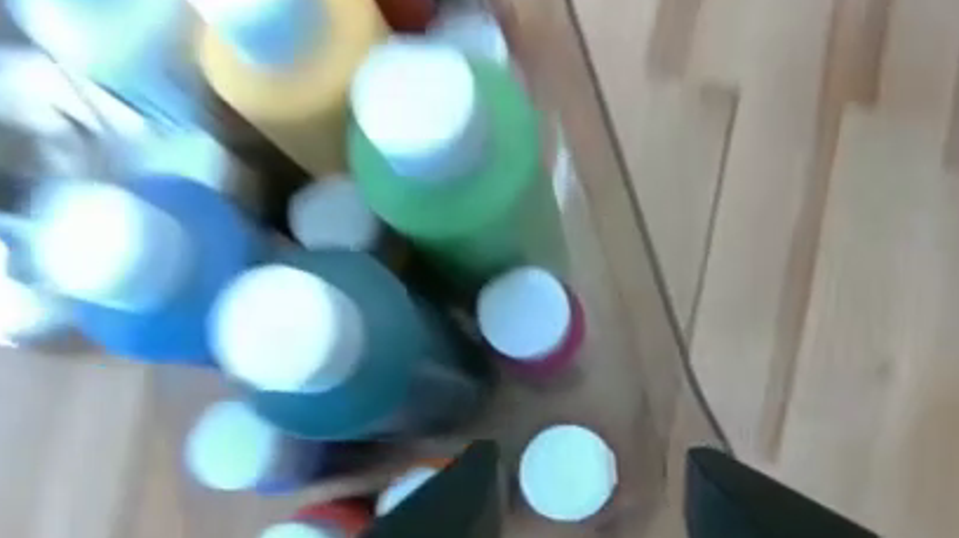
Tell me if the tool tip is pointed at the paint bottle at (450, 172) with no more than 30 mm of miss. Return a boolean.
False

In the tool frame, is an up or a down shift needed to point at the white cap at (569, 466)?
Move down.

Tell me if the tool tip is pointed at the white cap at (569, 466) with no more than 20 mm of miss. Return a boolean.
False

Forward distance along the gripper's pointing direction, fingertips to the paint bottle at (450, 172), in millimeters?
About 90 mm, forward only.

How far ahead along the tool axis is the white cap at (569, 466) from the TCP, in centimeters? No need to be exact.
Roughly 9 cm ahead of the tips.

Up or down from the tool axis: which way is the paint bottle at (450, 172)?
It's up.

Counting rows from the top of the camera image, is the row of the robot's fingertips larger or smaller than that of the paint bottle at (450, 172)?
The row number is larger for the robot's fingertips.

